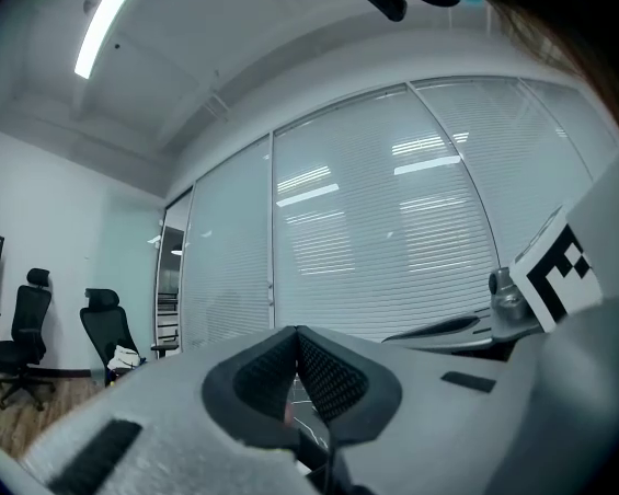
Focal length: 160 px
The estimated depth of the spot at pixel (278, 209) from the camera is 38 inches.
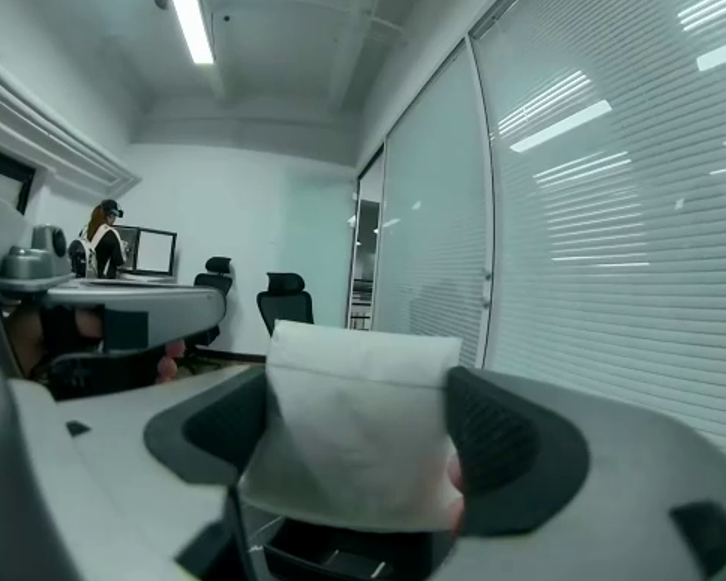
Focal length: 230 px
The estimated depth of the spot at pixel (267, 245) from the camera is 93 inches.
